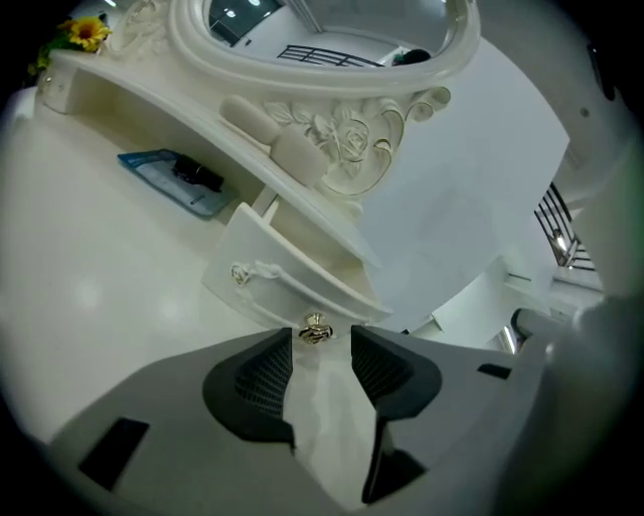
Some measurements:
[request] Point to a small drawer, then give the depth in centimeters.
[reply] (287, 292), 9.7 centimeters
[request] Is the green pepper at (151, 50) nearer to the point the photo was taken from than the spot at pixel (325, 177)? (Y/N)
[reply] green pepper not found
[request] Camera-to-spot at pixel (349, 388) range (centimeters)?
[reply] 13.0
